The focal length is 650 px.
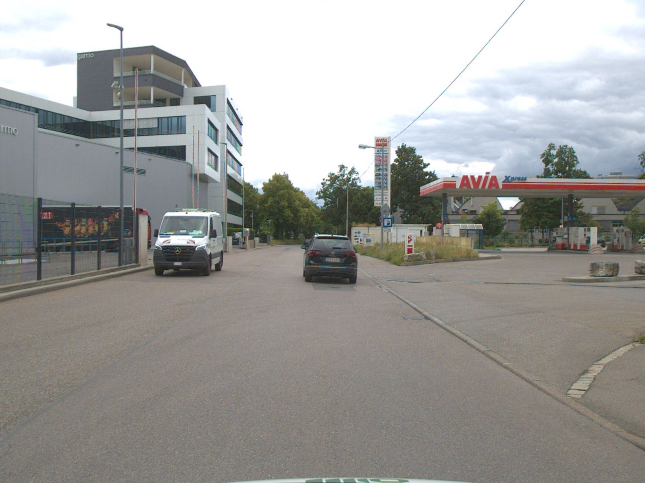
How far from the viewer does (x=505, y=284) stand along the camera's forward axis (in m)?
21.1

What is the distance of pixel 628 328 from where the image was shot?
11186 millimetres

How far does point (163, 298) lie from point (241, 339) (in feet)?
19.8

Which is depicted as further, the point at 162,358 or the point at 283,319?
the point at 283,319

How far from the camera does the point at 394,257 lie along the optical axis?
3657 centimetres

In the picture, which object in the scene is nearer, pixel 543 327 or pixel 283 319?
pixel 543 327

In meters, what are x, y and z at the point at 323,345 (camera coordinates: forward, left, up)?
(9.42, -0.02, -1.44)

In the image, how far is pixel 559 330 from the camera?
1107 centimetres

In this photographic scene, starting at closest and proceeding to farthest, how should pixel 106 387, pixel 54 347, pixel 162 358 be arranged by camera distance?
pixel 106 387 < pixel 162 358 < pixel 54 347

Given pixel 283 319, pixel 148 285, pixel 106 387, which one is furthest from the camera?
pixel 148 285

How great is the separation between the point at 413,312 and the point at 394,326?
8.04ft

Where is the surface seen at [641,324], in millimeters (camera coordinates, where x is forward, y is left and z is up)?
(11553, -5670, -1410)

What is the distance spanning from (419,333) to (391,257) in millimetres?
26450

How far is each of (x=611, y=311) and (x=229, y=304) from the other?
8.17m

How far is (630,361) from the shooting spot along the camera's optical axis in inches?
330

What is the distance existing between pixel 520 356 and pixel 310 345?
2.92 m

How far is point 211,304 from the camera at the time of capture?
14.4 meters

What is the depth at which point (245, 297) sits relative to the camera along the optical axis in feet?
52.9

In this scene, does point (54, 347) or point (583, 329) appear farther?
point (583, 329)

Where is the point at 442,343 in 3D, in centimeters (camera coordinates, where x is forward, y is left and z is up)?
(1002, -184, -151)

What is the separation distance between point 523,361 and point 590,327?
344cm

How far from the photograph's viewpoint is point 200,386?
6.69 metres

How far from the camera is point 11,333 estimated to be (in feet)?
32.2
